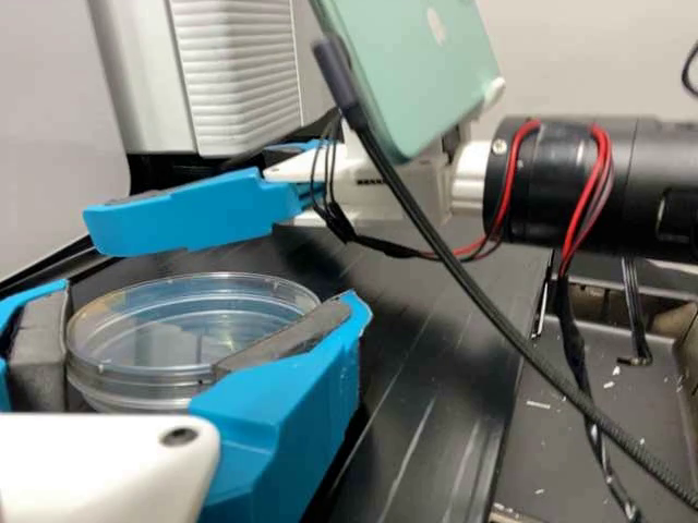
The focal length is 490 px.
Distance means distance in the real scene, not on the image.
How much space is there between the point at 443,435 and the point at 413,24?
147 millimetres

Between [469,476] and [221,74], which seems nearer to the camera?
[469,476]

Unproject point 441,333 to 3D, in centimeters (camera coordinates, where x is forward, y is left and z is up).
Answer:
(22.8, -4.5, -3.6)

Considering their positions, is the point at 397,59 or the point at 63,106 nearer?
the point at 397,59

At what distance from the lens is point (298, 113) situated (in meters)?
0.514

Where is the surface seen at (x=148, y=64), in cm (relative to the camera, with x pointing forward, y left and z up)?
(38.5, 15.3, 15.0)

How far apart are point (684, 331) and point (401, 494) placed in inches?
16.09

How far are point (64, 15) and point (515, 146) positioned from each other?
1.007 feet

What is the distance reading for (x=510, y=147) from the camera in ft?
0.642

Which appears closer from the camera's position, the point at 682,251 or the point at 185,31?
the point at 682,251

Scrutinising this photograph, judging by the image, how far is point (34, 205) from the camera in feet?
1.050

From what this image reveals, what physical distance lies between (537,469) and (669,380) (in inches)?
6.77

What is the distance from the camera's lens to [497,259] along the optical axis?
0.990ft

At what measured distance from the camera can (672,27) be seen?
55.0 cm

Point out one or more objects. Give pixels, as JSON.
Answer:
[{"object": "dish", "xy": [180, 377]}]

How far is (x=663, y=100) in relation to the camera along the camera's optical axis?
1.923ft

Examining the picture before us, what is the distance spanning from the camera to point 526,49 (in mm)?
614

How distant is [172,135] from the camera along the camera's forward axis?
41.3cm
